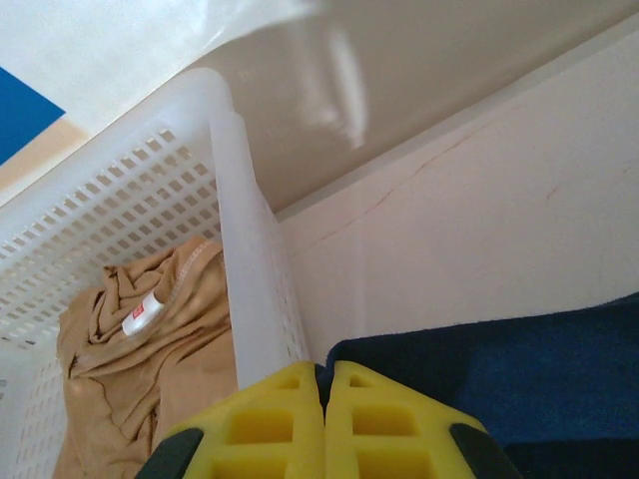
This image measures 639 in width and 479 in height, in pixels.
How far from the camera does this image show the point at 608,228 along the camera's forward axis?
0.561ft

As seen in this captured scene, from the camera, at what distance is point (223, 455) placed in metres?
0.06

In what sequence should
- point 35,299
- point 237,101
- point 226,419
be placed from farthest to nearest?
point 35,299 → point 237,101 → point 226,419

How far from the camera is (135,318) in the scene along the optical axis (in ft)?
0.72

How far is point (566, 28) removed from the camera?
0.23m

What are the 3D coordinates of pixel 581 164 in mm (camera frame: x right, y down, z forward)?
(127, -36, 189)

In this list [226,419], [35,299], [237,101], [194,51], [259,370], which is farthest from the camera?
[35,299]

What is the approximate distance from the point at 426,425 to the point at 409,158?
200 mm

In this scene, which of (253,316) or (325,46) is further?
(325,46)

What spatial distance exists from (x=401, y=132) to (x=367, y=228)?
73 mm

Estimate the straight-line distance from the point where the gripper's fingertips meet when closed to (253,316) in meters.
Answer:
0.03

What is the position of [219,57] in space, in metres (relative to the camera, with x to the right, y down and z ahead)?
(-0.054, -0.097, 0.208)

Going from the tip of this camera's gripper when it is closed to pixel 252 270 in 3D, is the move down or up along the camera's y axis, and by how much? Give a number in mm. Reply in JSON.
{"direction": "up", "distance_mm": 25}

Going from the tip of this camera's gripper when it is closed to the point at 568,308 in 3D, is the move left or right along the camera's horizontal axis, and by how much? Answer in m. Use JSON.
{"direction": "right", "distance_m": 0.104}

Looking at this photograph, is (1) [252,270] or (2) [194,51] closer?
(1) [252,270]

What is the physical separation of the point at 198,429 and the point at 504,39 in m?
0.26

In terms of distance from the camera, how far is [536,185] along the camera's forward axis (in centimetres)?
19.5

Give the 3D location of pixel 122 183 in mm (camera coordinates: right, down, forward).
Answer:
(-115, -32, 226)

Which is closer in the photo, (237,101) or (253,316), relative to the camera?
(253,316)

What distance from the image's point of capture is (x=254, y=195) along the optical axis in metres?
0.14

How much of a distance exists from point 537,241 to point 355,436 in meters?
0.16

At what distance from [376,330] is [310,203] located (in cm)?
10.3

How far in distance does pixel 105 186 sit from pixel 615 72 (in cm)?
28.2

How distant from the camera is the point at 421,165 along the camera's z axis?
0.773ft

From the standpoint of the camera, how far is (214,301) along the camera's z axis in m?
0.21

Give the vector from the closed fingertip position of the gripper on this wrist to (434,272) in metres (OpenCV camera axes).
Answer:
(0.058, -0.017, 0.109)

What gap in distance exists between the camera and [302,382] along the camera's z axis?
3.18 inches
